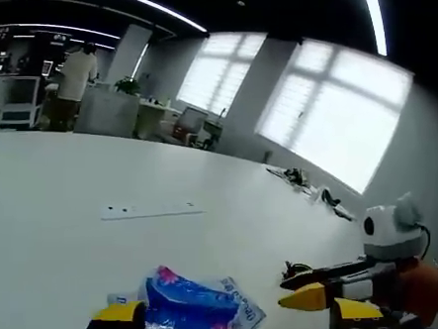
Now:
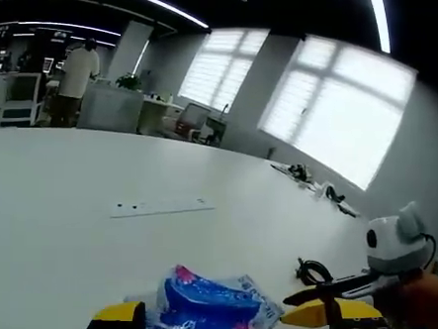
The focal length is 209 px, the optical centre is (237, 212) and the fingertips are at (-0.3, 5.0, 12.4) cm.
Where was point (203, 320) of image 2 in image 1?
[183, 319]
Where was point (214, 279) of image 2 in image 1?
[196, 281]
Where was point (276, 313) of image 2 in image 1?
[257, 315]
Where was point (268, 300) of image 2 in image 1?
[250, 302]
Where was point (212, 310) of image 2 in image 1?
[191, 310]
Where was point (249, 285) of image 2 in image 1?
[232, 287]
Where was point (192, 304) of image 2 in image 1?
[172, 303]
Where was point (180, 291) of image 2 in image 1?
[161, 291]
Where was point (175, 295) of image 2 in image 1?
[156, 294]
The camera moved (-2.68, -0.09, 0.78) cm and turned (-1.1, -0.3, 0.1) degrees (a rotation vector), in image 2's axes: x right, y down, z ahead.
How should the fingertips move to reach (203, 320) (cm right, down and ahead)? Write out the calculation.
In image 1: (183, 319)
Lens distortion: too large to triangulate
Estimated depth ≈ 23.6 cm
Right of the camera ≈ -4.3 cm
Down from the camera ≈ 13.7 cm
Offset = (right, down, depth) - fingertips = (-4.3, 13.7, 23.6) - (-0.3, 5.0, 12.4) = (-4.0, 8.7, 11.2) cm
Would the fingertips close on that exact spot? no
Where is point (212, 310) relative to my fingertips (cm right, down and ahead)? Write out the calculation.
In image 1: (191, 310)
Lens distortion: too large to triangulate
Estimated depth ≈ 24.2 cm
Right of the camera ≈ -3.2 cm
Down from the camera ≈ 12.4 cm
Offset = (right, down, depth) - fingertips = (-3.2, 12.4, 24.2) - (-0.3, 5.0, 12.4) = (-2.9, 7.4, 11.8) cm
Would the fingertips close on that exact spot? no
